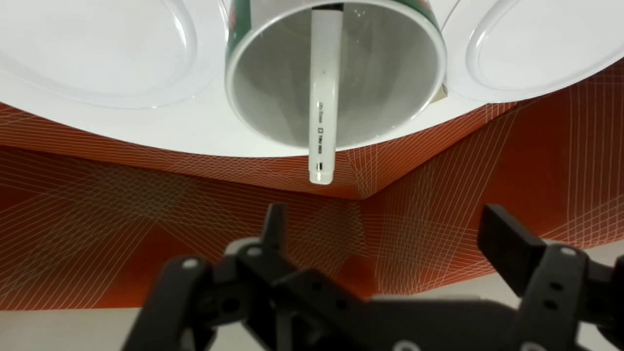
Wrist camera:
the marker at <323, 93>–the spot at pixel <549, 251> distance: 129 millimeters
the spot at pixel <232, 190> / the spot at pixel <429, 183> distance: 617 millimeters
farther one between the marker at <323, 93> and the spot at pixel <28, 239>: the spot at pixel <28, 239>
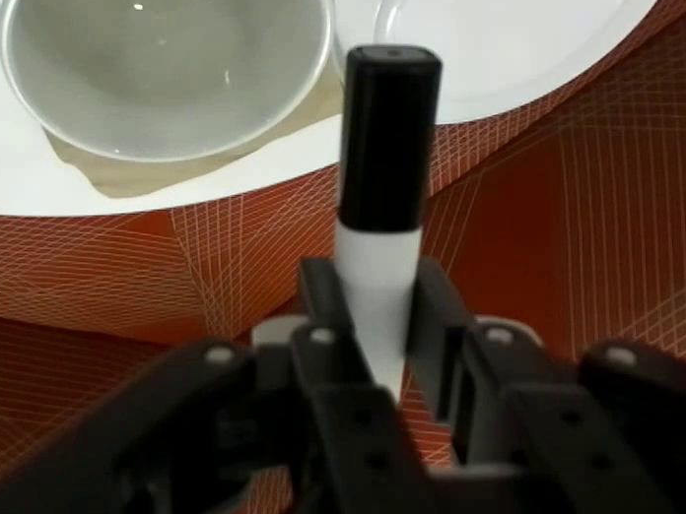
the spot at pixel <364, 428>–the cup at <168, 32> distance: 270 millimeters
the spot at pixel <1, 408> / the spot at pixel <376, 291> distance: 1052 millimeters
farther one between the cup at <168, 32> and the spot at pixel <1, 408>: the spot at pixel <1, 408>
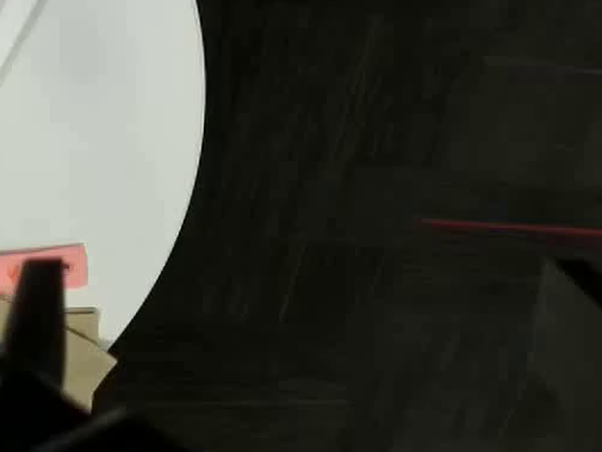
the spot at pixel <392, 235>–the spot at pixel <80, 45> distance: 1139 millimeters
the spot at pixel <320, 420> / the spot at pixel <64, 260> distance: 1288 millimeters
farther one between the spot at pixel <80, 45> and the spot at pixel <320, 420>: the spot at pixel <320, 420>
